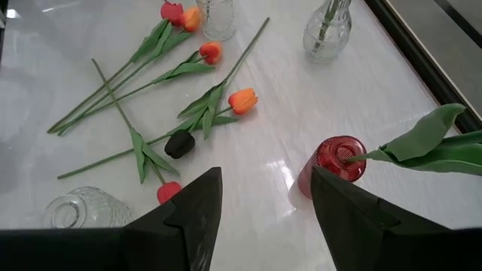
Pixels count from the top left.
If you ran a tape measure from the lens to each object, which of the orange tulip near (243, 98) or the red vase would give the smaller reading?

the red vase

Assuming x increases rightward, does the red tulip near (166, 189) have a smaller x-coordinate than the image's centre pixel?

yes

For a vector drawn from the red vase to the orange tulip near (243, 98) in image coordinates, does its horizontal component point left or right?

left

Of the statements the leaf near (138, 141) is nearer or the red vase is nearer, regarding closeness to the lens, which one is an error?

the leaf is nearer

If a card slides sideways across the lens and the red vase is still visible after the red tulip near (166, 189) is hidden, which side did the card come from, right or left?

left

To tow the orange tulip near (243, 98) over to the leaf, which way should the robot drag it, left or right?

left

